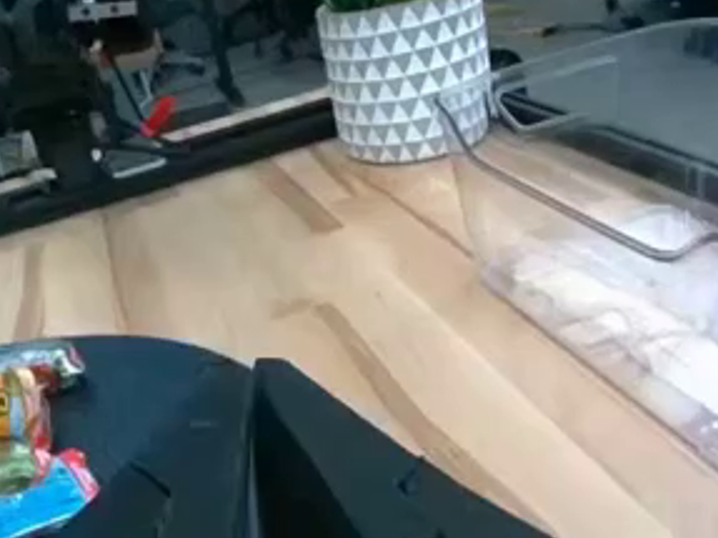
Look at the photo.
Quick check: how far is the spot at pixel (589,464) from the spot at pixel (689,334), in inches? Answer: Roughly 4.0 inches.
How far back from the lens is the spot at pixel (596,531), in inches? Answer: 12.5 inches from the camera.
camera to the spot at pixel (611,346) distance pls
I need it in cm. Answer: Roughly 41.4 centimetres from the viewpoint.
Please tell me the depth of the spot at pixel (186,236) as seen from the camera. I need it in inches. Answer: It's roughly 24.5 inches from the lens.
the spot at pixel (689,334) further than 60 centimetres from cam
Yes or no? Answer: no
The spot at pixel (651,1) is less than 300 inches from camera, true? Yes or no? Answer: yes
